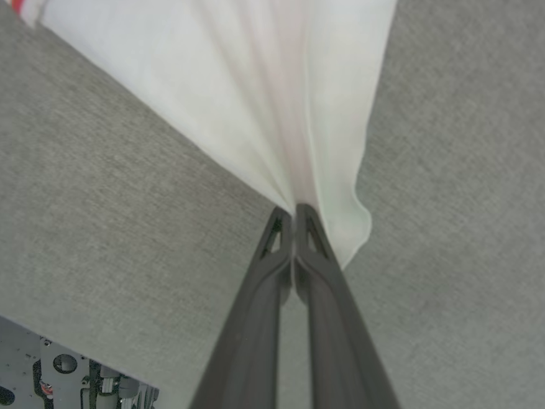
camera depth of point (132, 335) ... 13 cm.
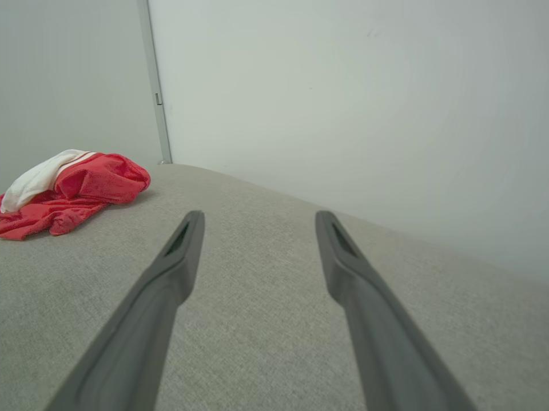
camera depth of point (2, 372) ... 18 cm.
